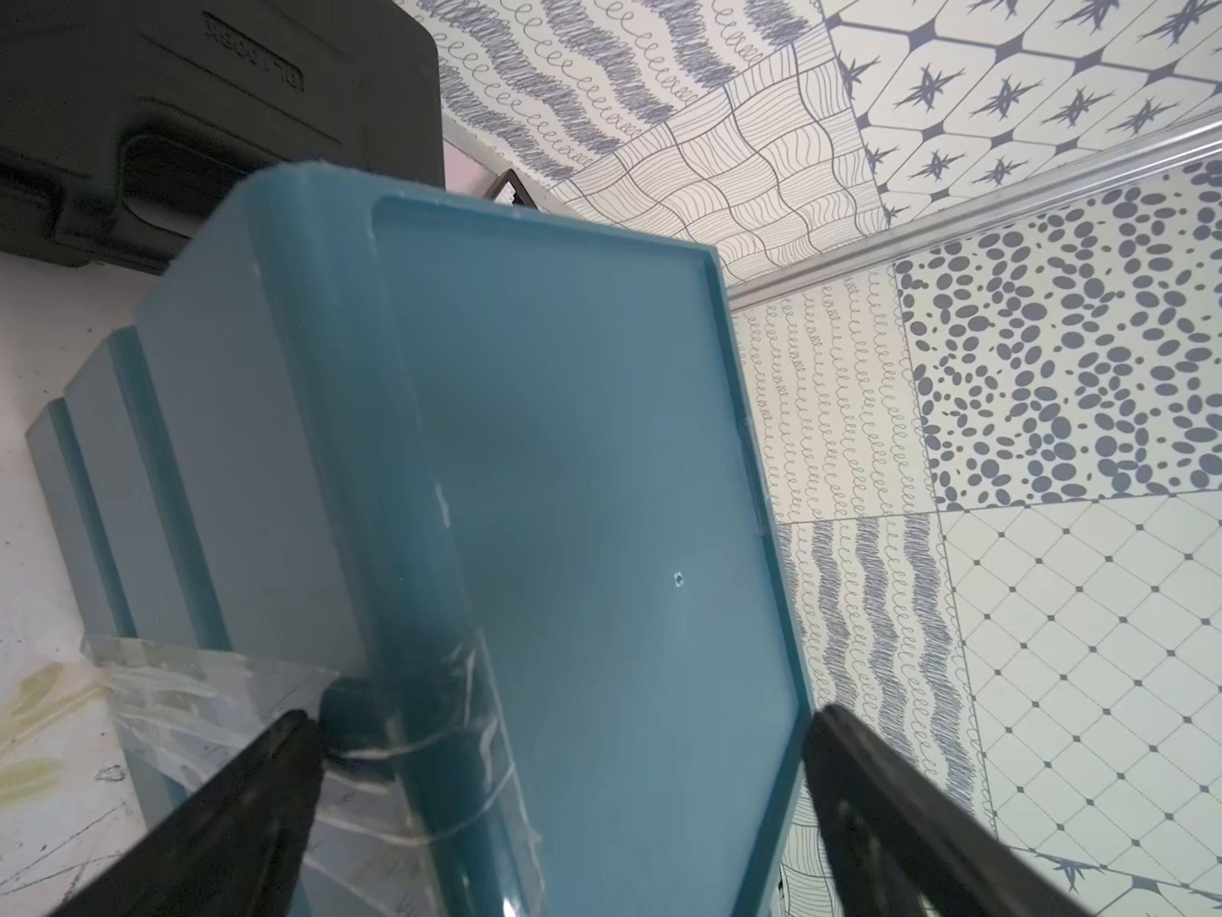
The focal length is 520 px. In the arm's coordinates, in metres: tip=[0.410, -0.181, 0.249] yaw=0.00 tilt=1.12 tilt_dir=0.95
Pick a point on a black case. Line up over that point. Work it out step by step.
Black case: at (53, 128)
Where the gripper would land: (517, 731)
Offset right in the image ≈ -0.095 m
Offset up in the image ≈ 0.175 m
Image right, in the arm's axes = (cos(yaw), sin(yaw)) = (cos(0.00), sin(0.00)) = (1.000, 0.000)
Image up, in the arm's axes = (-sin(yaw), cos(yaw)) = (0.000, 1.000)
Move = offset right × image right + offset up × image up = -0.095 × (1.000, 0.000) + 0.175 × (0.000, 1.000) = (-0.095, 0.175) m
Target = tip + move = (0.410, -0.181) + (-0.095, 0.175) = (0.315, -0.006) m
Distance to move = √((-0.095)² + 0.175²) = 0.199 m
Lined up before moving (within 0.02 m)? 0.199 ≥ 0.02, so no
